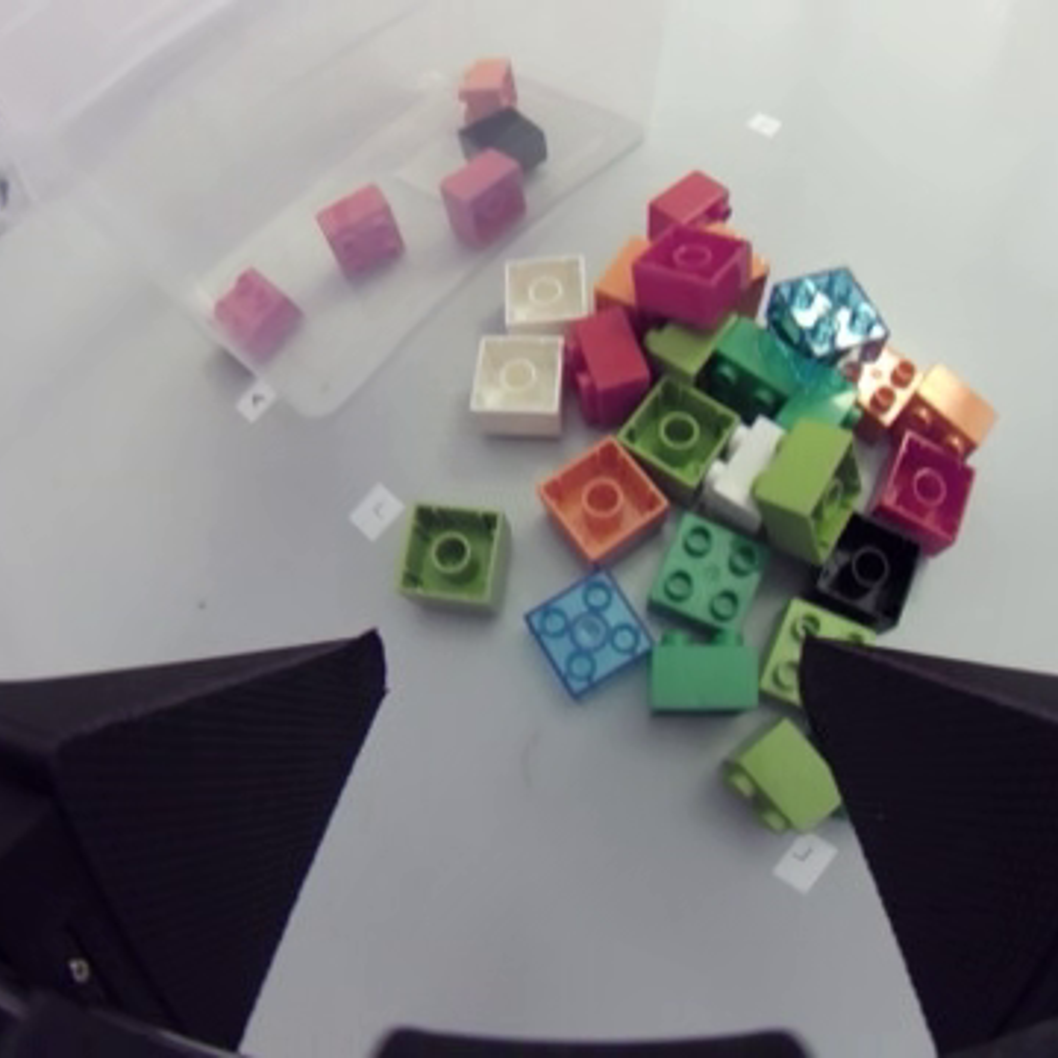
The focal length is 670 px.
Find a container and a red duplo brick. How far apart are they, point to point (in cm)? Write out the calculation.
Container: at (201, 116), depth ≈ 12.4 cm
Red duplo brick: at (606, 365), depth ≈ 22.7 cm
Offset in the image plane ≈ 11.1 cm
Depth offset = 22.7 - 12.4 = 10.3 cm
Straight-line distance = sqrt(offset in the image plane^2 + depth offset^2) = sqrt(11.1^2 + 10.3^2) = 15.1 cm
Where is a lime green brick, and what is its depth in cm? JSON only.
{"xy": [777, 774], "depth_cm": 17.3}
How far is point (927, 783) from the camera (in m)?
0.066
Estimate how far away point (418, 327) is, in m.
0.276
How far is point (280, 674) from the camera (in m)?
0.072
